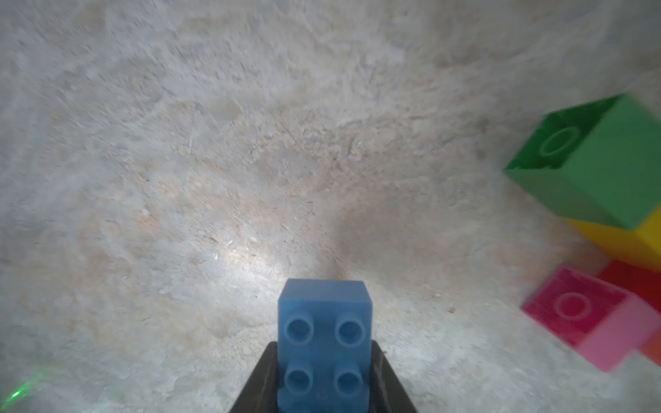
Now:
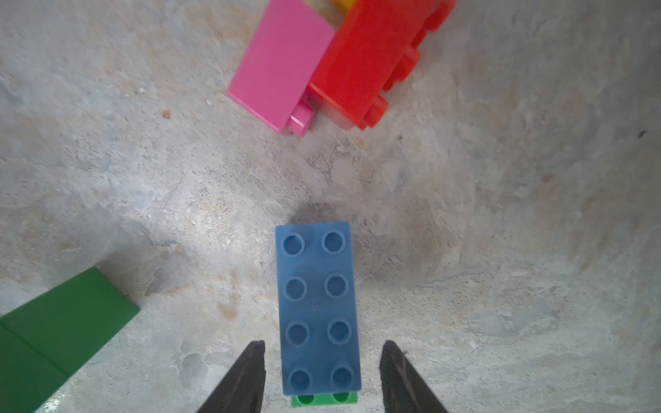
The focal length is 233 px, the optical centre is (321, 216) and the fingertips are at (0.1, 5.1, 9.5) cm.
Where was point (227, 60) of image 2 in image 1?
[508, 278]
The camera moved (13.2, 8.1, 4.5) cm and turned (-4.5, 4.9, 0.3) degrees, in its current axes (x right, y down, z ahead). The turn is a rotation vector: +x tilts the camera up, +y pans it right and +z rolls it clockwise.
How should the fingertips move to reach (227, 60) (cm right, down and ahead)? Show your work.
Match in image 1: (508, 278)
Lens distortion: small
Corrected for the turn = (508, 278) rotated by (4.5, -4.9, -0.3) degrees = (475, 255)
Disparity in x = 475 - 227 = 248 px
Pixels from centre = 475 - 321 = 154 px
Depth = (focal length * move right - pixels from centre * move ahead) / disparity = (233 * 13.2 - 154 * 4.5) / 248 = (3075.6 - 693) / 248 = 2382.6 / 248 = 9.6 cm
Right of the camera ≈ -3.9 cm
Down from the camera ≈ -6.1 cm
From the fingertips = (right, down, depth) - fingertips = (-3.9, -6.1, 9.6) - (0.1, 5.1, 9.5) = (-4.0, -11.2, 0.1) cm
Is that point where the fingertips would close? no
